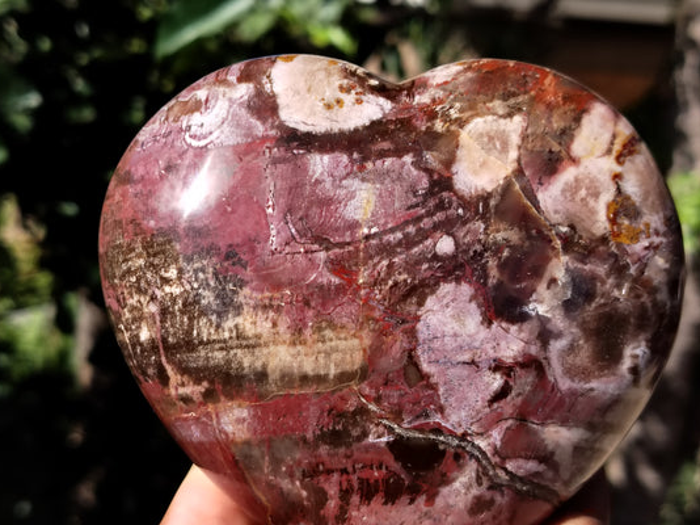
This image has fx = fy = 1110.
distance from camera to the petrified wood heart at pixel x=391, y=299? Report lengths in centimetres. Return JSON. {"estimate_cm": 21.8}
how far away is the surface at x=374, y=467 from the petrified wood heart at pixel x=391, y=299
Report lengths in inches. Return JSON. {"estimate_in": 1.3}
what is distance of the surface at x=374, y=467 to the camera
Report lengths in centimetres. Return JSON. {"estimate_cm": 22.3}
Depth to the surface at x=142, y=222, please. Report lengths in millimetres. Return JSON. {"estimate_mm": 222}
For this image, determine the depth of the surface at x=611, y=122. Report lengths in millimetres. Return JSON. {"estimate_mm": 220}
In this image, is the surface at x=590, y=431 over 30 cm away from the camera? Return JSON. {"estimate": false}
